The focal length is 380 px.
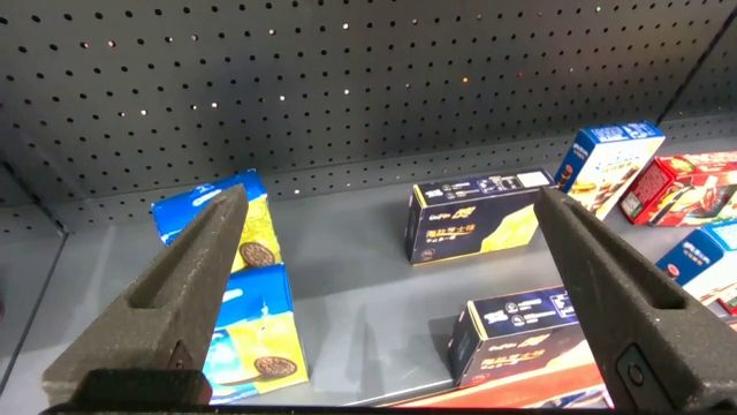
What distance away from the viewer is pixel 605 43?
0.458 metres

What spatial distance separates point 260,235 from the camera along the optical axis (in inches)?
14.25

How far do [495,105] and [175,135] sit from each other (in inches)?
15.72

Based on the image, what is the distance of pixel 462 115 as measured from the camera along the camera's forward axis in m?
0.497

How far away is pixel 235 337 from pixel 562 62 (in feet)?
1.571

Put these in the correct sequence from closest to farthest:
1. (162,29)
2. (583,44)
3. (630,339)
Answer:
(630,339) → (162,29) → (583,44)

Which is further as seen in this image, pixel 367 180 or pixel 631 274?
pixel 367 180

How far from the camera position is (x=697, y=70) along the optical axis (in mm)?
522

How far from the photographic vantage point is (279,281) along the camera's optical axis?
275mm

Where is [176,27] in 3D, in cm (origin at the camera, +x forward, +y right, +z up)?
(35.3, -17.5, 16.7)

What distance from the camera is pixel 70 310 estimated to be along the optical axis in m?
0.396

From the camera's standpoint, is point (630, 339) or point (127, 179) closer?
point (630, 339)

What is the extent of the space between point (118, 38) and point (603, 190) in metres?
0.546

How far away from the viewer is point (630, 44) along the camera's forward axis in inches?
18.41

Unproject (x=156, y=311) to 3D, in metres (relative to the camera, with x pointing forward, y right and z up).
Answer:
(0.074, -0.041, -0.021)

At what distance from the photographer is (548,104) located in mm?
513

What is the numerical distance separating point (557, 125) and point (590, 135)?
158 mm

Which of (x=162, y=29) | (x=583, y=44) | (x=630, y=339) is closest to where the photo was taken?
(x=630, y=339)

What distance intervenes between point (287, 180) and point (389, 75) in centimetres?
19.6

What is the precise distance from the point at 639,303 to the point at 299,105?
1.338 feet

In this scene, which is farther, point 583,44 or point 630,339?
point 583,44

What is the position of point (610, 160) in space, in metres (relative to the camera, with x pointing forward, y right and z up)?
(0.408, 0.272, 0.048)

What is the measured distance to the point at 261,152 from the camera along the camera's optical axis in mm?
478
